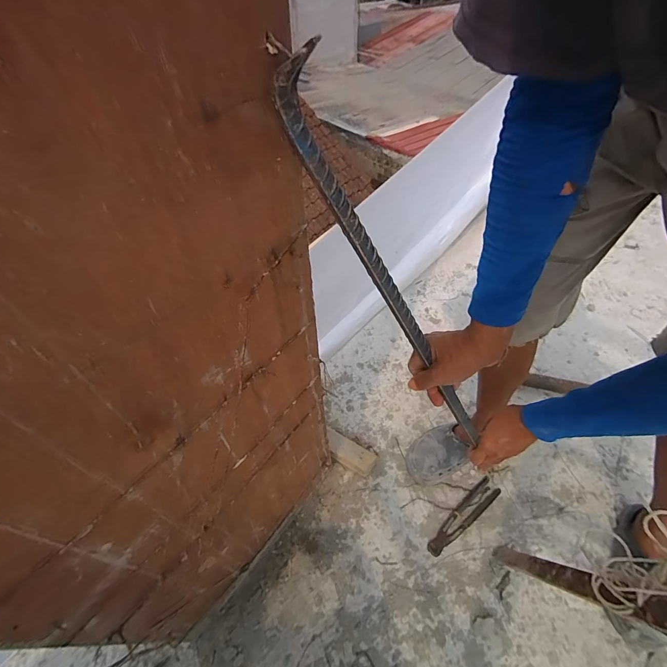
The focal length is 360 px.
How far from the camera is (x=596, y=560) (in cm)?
69.4

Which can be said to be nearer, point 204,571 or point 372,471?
point 204,571

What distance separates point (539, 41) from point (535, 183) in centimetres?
10.4

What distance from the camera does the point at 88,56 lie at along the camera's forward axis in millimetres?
177

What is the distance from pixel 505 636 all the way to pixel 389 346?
2.335ft

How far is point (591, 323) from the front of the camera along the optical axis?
1.11m

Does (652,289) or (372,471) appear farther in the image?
(652,289)

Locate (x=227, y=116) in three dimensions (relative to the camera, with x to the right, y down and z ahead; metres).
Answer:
(-0.067, -0.142, 0.242)

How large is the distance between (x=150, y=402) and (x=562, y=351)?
1.15 metres

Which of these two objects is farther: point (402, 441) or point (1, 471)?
point (402, 441)

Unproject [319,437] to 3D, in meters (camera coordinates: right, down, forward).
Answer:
(-0.022, 0.199, 0.681)

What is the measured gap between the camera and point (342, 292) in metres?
1.20

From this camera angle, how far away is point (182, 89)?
8.41 inches

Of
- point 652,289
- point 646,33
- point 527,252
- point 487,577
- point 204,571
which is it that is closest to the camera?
point 646,33

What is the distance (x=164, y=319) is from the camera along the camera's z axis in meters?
0.28

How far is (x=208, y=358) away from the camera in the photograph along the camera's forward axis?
13.21 inches

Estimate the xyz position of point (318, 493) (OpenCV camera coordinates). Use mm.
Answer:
(-30, 370, 826)

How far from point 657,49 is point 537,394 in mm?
888

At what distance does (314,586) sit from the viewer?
0.72 metres

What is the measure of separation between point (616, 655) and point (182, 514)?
822mm

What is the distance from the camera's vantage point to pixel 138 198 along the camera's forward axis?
0.22m

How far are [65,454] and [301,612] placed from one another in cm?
63.5

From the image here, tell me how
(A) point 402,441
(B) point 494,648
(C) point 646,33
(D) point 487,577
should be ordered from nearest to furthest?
(C) point 646,33 < (B) point 494,648 < (D) point 487,577 < (A) point 402,441
